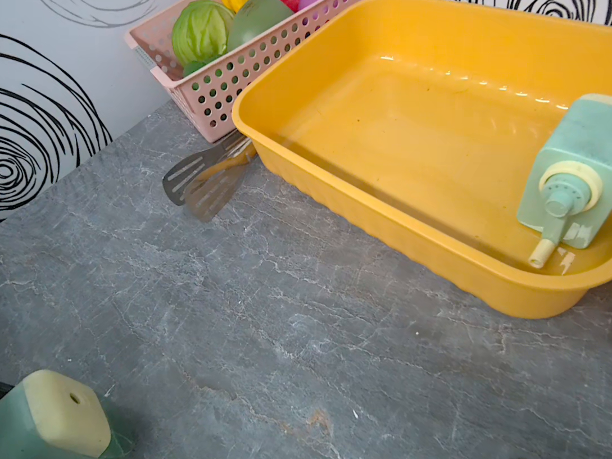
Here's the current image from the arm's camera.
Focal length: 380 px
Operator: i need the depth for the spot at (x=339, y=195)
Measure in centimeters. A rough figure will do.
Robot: 30 cm
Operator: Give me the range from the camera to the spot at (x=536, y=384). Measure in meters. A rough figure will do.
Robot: 0.23 m
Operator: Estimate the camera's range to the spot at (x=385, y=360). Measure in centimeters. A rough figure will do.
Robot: 27 cm
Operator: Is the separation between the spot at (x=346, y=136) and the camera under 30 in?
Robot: yes
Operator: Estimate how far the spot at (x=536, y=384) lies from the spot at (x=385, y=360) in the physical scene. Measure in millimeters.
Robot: 98 mm
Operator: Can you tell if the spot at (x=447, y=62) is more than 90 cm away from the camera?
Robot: no
